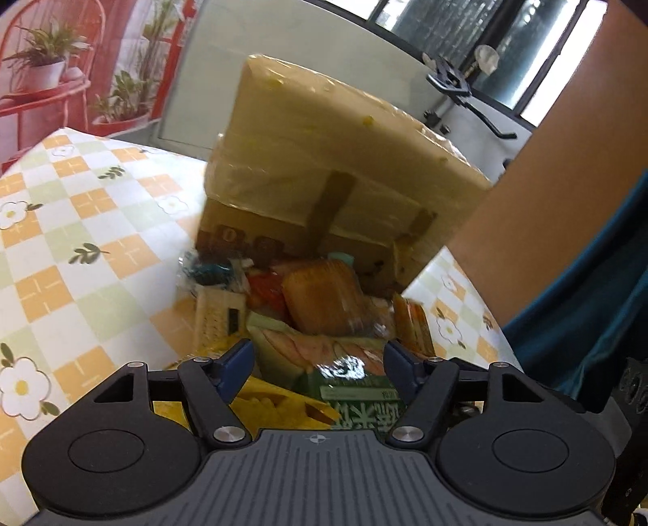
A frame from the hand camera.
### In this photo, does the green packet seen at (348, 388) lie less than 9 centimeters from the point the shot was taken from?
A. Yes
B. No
B

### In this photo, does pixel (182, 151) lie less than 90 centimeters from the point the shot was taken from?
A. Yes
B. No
B

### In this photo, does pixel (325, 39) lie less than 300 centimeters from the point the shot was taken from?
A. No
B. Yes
B

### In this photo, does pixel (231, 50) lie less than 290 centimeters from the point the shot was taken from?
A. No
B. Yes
B

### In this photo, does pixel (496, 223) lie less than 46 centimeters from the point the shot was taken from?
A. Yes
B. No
B

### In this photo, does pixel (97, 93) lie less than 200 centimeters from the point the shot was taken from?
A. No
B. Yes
B

